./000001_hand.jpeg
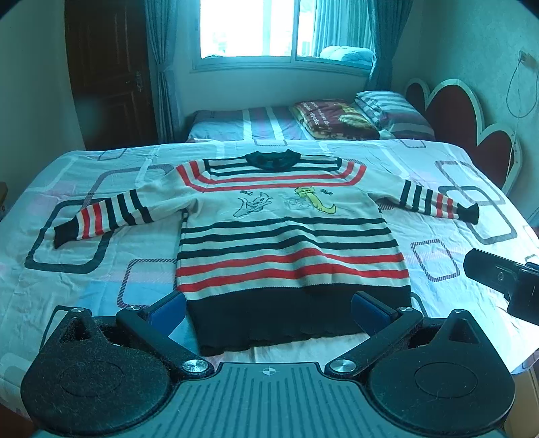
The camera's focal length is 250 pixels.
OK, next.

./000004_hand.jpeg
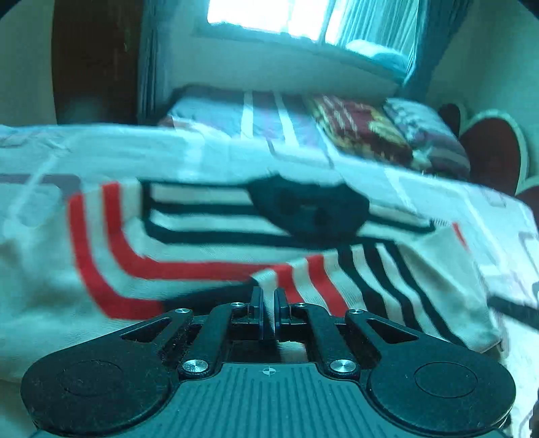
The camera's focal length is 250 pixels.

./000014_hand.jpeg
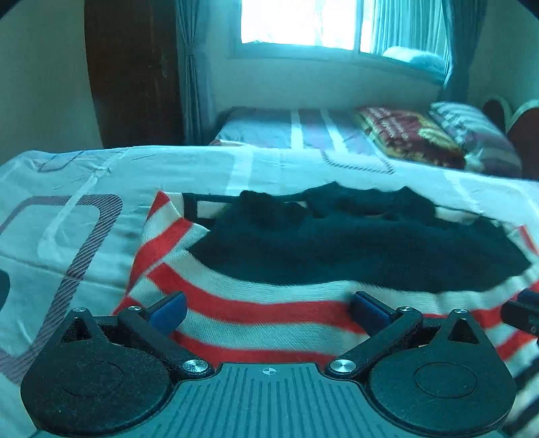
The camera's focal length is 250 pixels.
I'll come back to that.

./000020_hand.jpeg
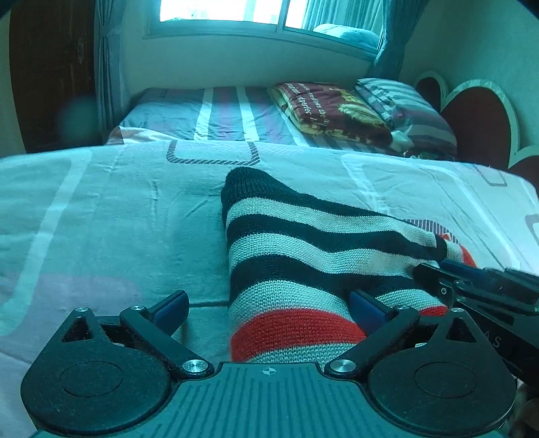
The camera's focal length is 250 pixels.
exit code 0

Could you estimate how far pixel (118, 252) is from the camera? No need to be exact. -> 0.17 metres
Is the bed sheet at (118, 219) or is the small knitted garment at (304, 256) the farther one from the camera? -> the bed sheet
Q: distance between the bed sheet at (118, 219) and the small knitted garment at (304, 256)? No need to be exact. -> 0.16 metres
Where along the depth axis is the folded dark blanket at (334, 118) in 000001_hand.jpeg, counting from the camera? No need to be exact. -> 1.55 metres
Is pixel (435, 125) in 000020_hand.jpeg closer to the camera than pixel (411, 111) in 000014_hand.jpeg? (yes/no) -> yes
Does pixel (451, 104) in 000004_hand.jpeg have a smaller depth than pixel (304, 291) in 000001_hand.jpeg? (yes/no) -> no
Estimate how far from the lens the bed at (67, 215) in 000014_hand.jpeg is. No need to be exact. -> 0.24 metres
